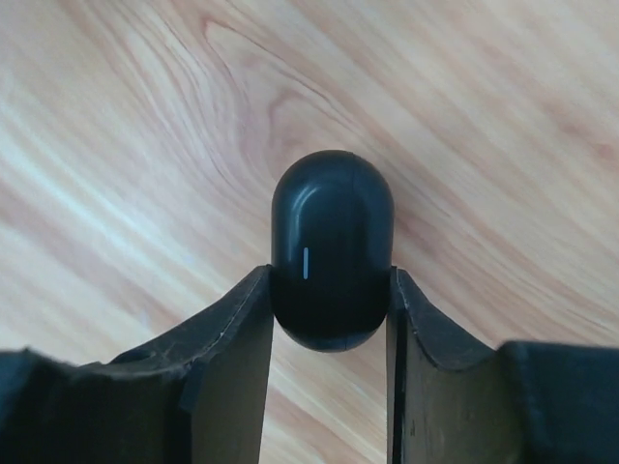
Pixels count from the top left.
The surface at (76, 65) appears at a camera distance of 16.8 cm.
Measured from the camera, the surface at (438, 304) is 17.7 cm away.
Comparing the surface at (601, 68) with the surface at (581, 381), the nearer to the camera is the surface at (581, 381).
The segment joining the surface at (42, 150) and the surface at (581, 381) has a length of 19.9 cm.
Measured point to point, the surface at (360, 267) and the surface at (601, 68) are 13.0 cm apart.
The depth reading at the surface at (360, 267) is 12.5 cm.
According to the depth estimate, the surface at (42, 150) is 17.5 cm from the camera.
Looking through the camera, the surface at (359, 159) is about 12.6 cm away.
